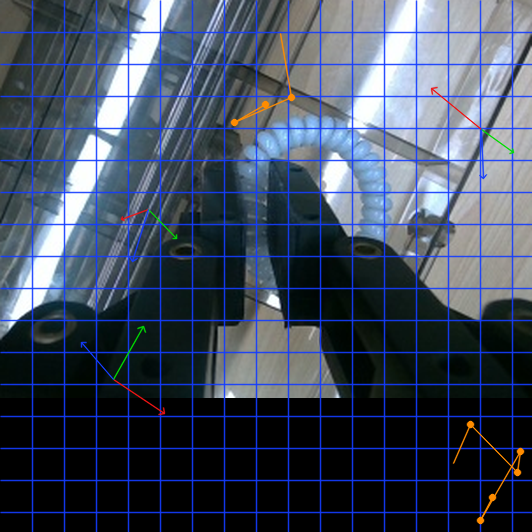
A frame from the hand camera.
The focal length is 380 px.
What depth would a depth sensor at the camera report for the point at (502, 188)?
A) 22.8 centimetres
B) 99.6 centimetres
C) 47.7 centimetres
A
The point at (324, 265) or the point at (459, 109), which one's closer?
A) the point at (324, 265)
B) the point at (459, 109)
A
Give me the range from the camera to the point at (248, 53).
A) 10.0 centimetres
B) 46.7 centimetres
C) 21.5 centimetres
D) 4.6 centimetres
C
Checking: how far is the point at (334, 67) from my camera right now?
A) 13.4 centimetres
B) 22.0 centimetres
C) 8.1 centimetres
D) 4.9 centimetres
B
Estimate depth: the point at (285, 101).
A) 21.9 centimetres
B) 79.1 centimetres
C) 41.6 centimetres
A
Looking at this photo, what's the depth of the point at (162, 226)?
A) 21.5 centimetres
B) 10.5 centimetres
A
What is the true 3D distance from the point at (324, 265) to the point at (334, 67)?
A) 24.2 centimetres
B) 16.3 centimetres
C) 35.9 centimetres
B
